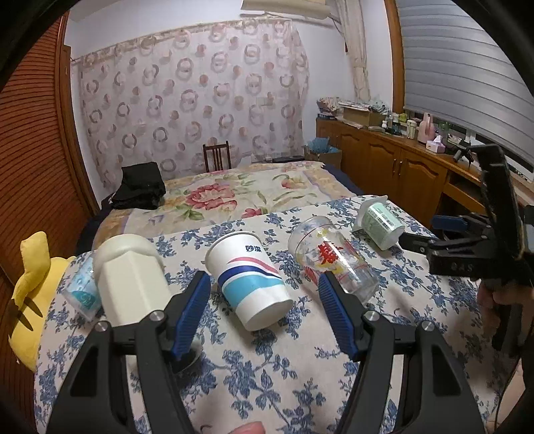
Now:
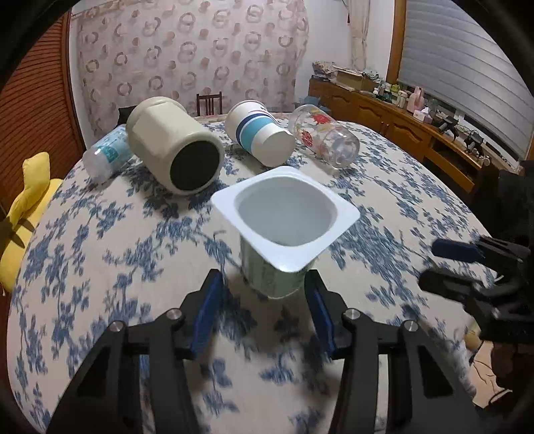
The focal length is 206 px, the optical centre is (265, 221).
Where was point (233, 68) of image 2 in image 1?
[237, 114]
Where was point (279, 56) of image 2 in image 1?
[282, 97]
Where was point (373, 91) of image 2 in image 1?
[381, 124]
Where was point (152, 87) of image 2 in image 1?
[157, 139]
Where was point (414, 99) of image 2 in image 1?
[424, 128]
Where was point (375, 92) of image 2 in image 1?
[384, 126]
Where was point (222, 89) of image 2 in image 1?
[228, 138]
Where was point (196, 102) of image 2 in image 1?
[203, 154]
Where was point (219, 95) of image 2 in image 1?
[226, 145]
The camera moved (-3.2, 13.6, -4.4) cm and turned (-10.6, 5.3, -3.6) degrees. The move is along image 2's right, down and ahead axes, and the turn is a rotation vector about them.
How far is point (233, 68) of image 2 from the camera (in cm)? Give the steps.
In image 1: (237, 114)
Lens distortion: too large to triangulate
Depth ≈ 152.7 cm
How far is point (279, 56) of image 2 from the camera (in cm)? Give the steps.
In image 1: (282, 97)
Lens distortion: too large to triangulate
Depth ≈ 153.0 cm
